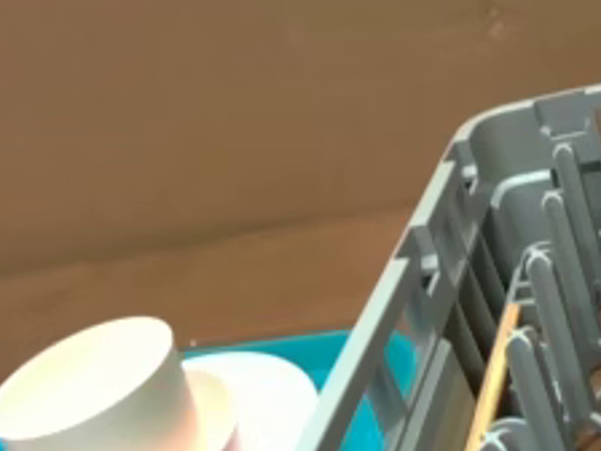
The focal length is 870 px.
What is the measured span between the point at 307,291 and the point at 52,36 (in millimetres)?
291

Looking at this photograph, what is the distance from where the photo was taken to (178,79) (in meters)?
0.688

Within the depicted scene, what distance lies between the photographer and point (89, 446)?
1.155 ft

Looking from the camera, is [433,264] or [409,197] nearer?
[433,264]

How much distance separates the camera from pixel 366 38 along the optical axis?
61.3 centimetres

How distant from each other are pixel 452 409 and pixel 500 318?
3.90 inches

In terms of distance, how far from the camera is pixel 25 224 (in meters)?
0.820

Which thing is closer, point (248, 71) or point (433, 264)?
point (433, 264)

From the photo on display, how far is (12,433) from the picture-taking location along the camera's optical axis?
36.1 centimetres

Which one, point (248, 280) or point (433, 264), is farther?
point (248, 280)

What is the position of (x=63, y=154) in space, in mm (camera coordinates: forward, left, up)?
(766, 188, 58)

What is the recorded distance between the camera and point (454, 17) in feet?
1.905

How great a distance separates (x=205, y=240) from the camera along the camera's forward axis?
2.471 feet

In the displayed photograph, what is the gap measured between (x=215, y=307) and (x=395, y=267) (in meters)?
0.305

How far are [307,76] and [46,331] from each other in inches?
10.93

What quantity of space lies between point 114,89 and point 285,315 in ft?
0.820

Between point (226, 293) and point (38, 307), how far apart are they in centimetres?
19.9

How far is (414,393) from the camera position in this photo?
334mm

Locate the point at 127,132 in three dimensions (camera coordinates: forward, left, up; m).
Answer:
(0.730, 0.131, 0.073)

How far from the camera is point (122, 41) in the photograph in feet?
2.267

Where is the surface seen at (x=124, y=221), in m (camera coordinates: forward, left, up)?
(0.777, 0.142, 0.004)
